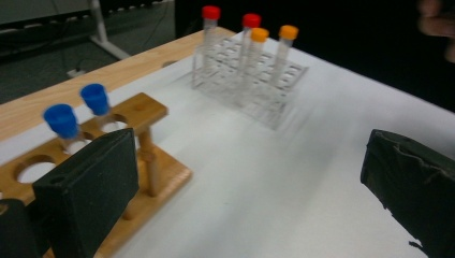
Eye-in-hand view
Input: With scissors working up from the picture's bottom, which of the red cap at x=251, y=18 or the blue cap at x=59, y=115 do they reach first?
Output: The blue cap
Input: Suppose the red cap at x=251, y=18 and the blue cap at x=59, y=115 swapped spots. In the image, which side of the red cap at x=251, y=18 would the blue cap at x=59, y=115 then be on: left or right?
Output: Right
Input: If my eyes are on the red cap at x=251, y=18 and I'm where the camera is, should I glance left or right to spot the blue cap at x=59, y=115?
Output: Left
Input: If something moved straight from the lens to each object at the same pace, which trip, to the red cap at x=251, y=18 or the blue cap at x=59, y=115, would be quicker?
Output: The blue cap
